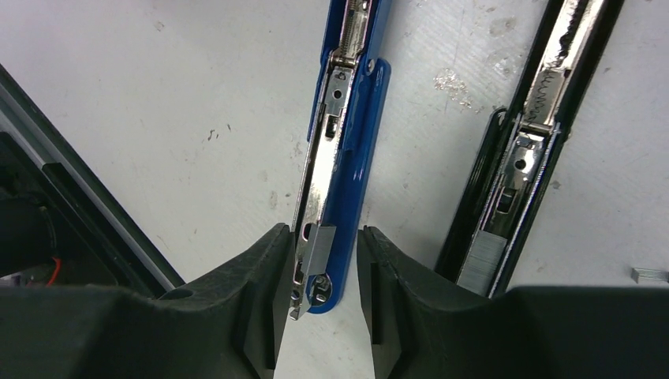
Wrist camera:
The blue stapler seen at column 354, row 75 lies to the gripper's right.
To be level with the blue stapler, the gripper must still advance 6.1 cm.
